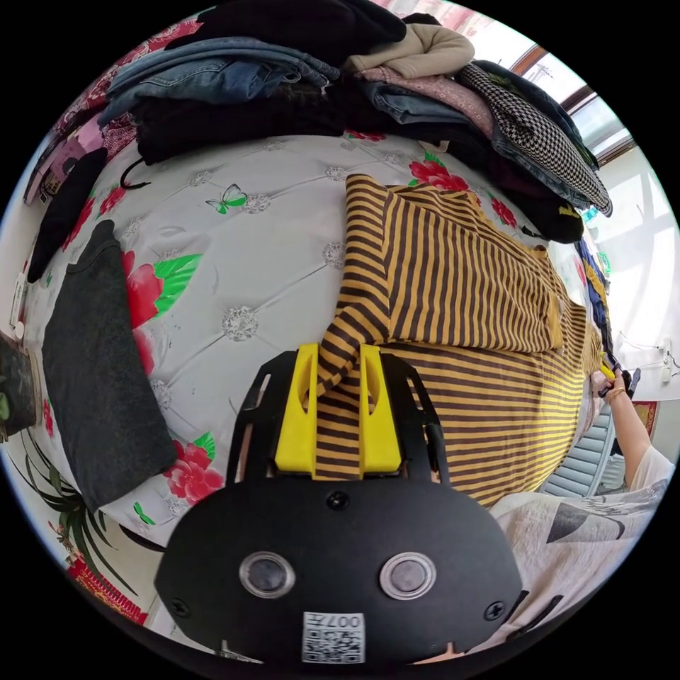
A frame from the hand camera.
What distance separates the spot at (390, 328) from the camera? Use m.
about 0.180 metres
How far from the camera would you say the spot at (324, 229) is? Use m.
about 0.206 metres
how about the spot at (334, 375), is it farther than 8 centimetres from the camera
yep
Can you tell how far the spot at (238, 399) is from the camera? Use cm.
about 17.2 centimetres
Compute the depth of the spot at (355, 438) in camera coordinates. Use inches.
about 7.0 inches
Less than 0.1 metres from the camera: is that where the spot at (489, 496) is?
nope
